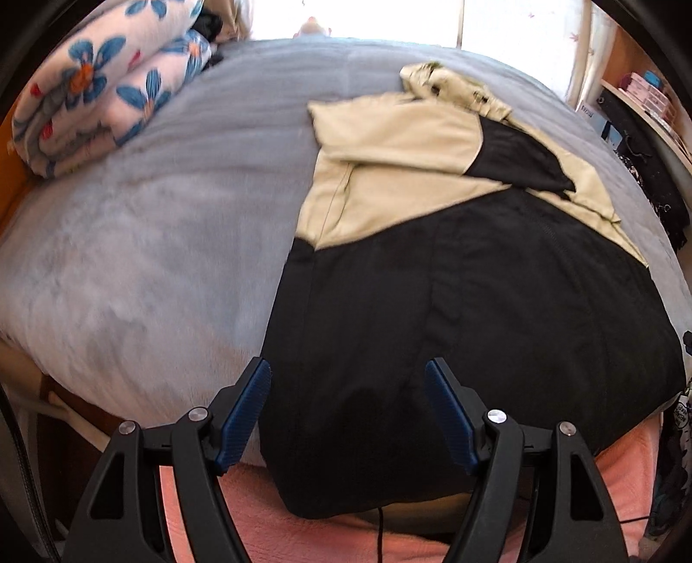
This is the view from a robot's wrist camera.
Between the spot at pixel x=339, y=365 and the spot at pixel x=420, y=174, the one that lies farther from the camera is the spot at pixel x=420, y=174.
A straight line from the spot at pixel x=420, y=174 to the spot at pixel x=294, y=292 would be 19.7 centimeters long.
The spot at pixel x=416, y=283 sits 19.5 centimeters from the camera.
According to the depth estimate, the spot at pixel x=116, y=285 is 18.9 centimeters from the camera.
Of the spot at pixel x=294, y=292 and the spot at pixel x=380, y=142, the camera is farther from the spot at pixel x=380, y=142.
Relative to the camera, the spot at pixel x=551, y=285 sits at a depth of 19.2 centimeters.
